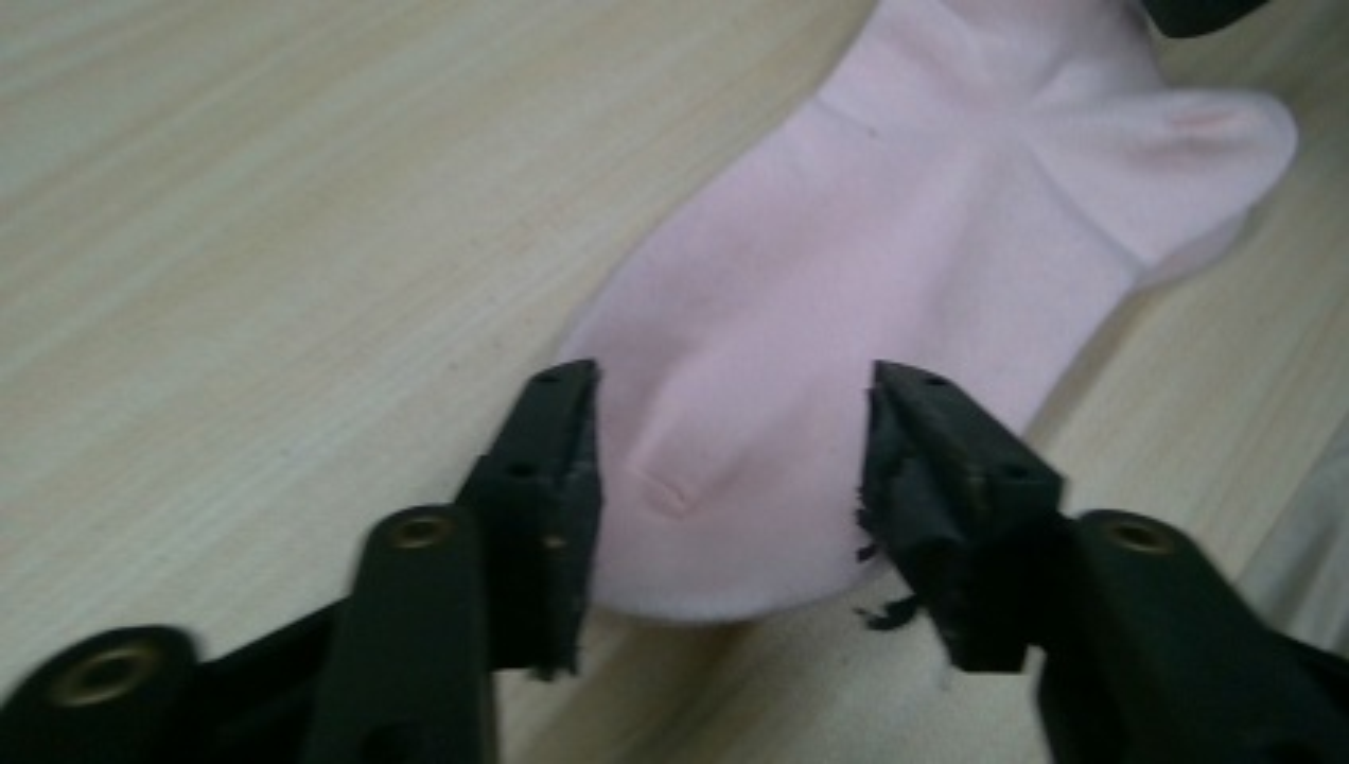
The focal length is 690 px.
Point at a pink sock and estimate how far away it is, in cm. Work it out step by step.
Pixel: (994, 183)
Edge pixels: (755, 151), (993, 413)
Size in pixels = sqrt((993 - 755)**2 + (413 - 151)**2) = 354 px
Physical size ~ 7.5 cm
Distance from the camera = focal length * physical size / size in pixels = 690 * 7.5 / 354 = 14.6 cm
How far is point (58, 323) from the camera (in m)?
0.14
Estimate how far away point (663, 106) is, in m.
0.17
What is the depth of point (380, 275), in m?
0.15
